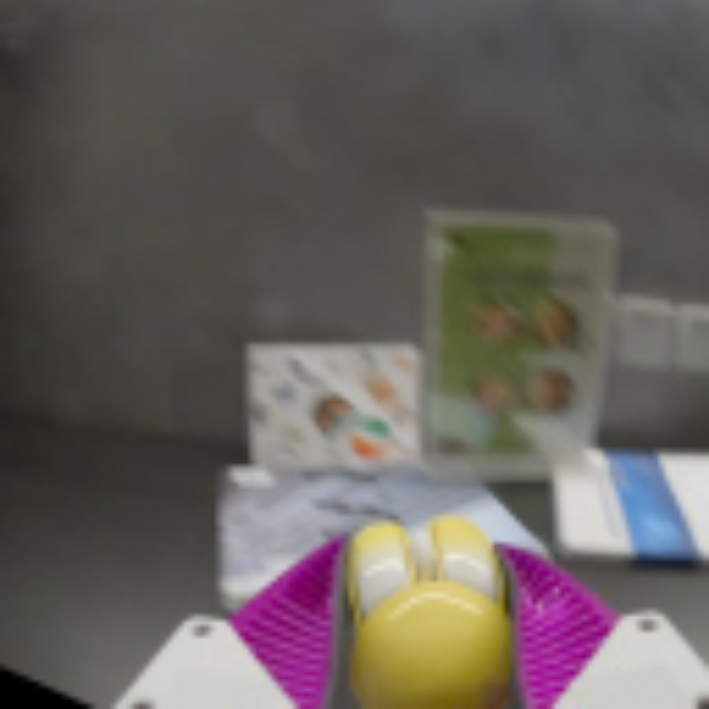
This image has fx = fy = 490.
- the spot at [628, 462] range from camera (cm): 56.2
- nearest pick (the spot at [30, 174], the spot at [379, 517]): spot at [379, 517]
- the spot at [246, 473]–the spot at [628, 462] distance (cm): 49.4
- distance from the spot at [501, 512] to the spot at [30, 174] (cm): 83.5
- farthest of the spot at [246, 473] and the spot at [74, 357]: spot at [74, 357]
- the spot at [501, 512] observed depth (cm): 49.7
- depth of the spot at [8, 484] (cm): 48.5
